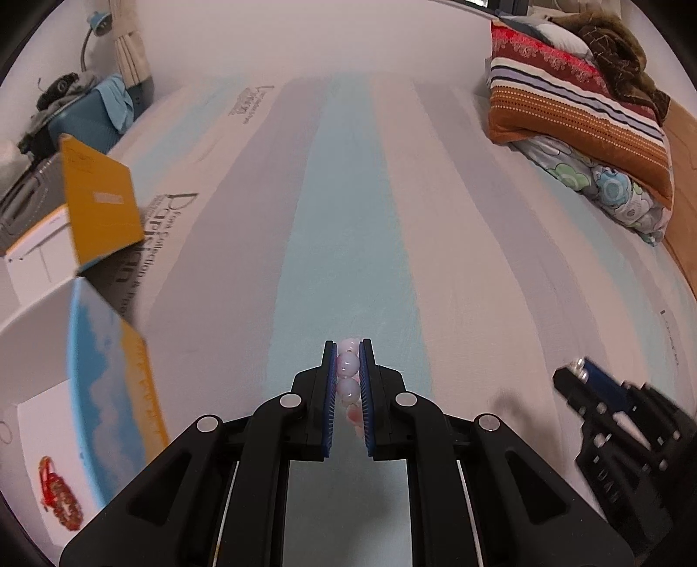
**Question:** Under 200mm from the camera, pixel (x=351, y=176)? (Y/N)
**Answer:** N

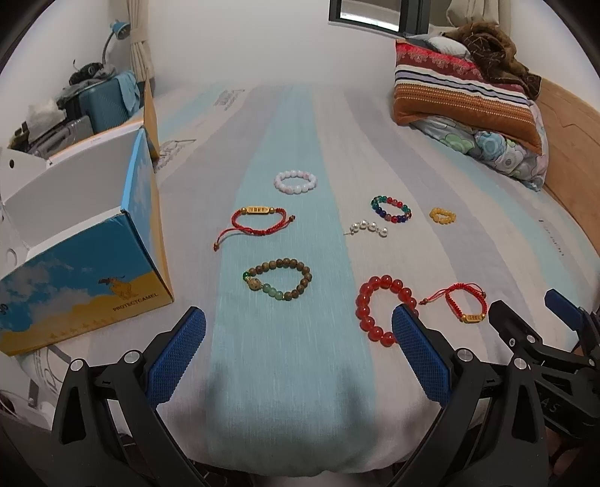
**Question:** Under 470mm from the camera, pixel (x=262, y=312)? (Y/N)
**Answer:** Y

